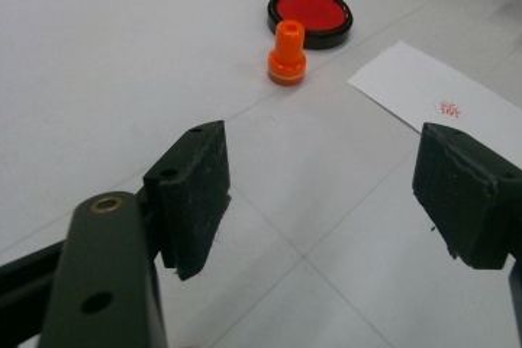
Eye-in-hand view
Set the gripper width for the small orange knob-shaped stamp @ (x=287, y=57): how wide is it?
2 cm

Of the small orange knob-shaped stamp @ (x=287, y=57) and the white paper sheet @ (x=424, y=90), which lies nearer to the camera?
the small orange knob-shaped stamp

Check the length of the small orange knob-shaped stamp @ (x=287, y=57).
4 cm

